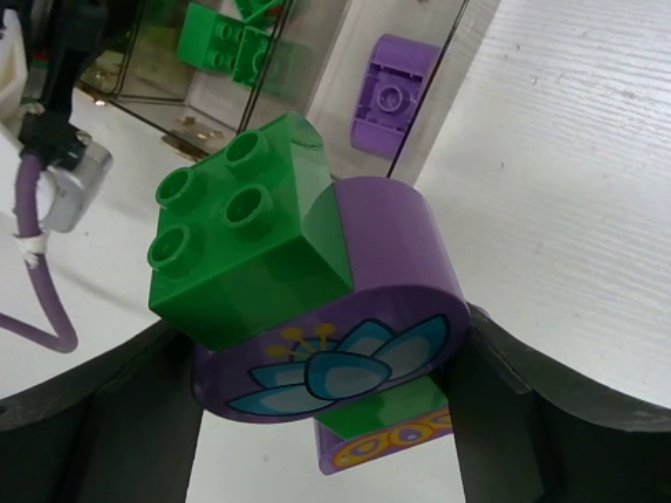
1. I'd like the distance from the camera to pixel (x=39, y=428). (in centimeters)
Approx. 6.8 centimeters
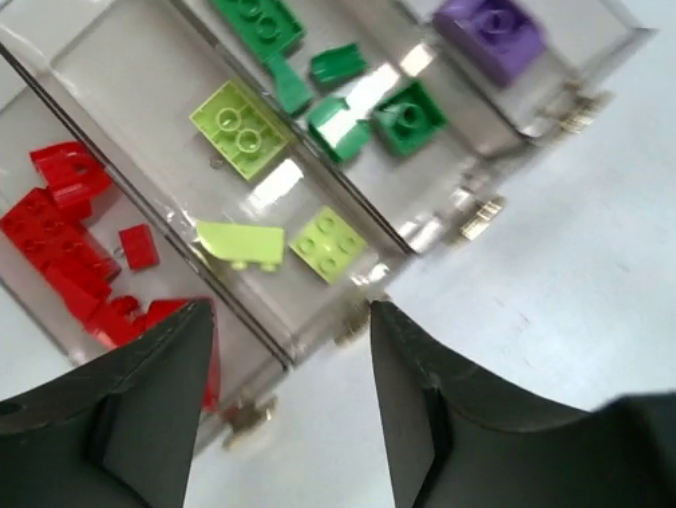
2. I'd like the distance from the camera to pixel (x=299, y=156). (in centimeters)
Approx. 31.1 centimeters
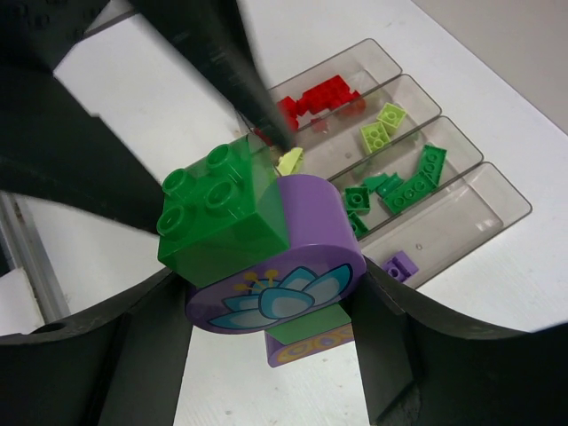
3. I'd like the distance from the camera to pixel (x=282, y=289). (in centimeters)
Approx. 11.8 centimeters
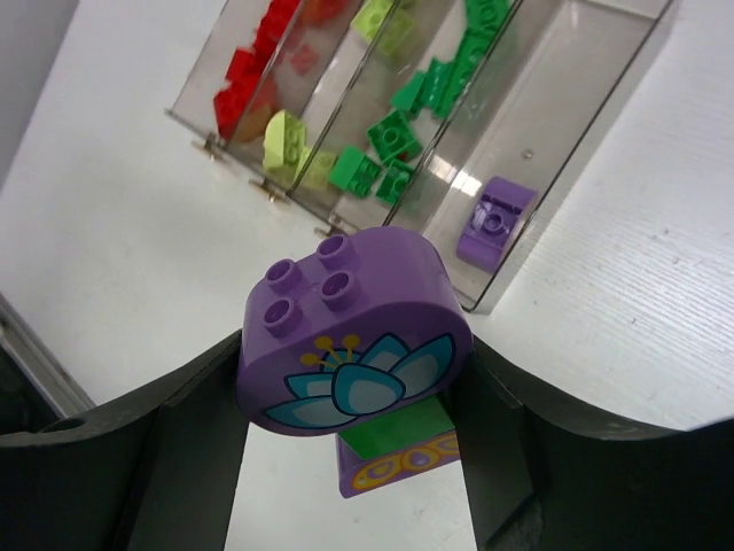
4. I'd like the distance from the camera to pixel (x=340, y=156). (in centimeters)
Approx. 34.7 centimeters
